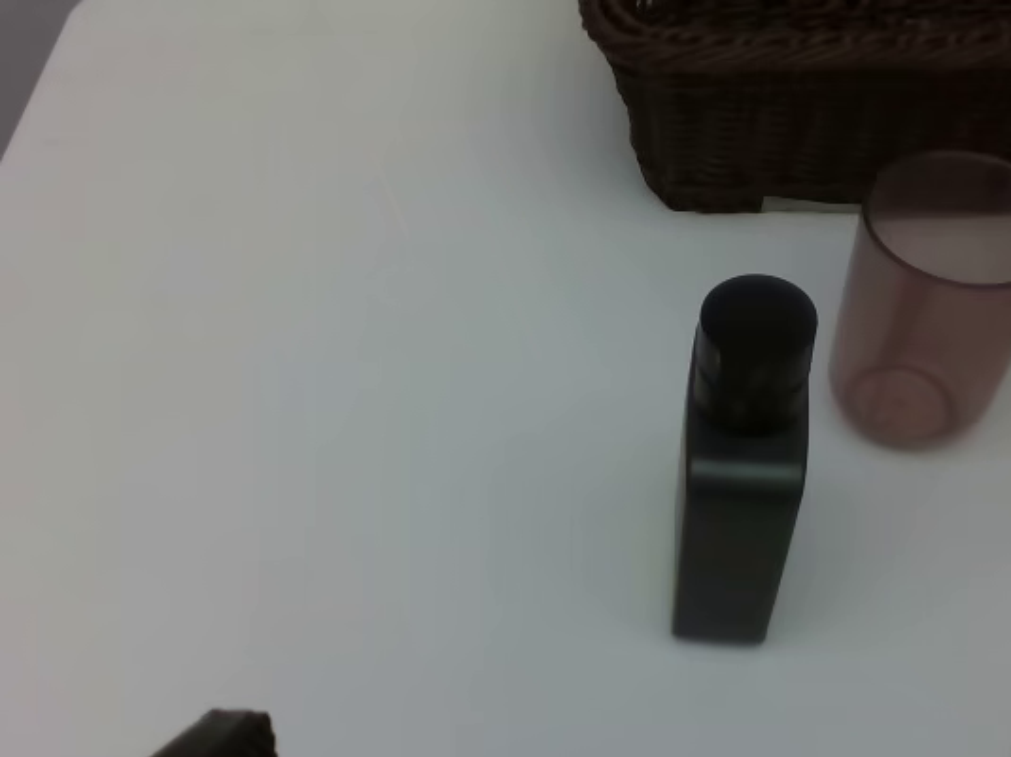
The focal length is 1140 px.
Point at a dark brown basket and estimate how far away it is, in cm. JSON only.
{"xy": [758, 99], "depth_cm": 44.5}
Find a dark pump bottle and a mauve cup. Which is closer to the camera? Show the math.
Dark pump bottle: at (745, 406), depth ≈ 30.6 cm
Mauve cup: at (964, 240), depth ≈ 40.0 cm
Depths: 30.6 < 40.0
Closer: dark pump bottle
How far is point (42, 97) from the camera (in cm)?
55.1
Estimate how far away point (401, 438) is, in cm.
43.4
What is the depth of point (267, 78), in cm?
56.1
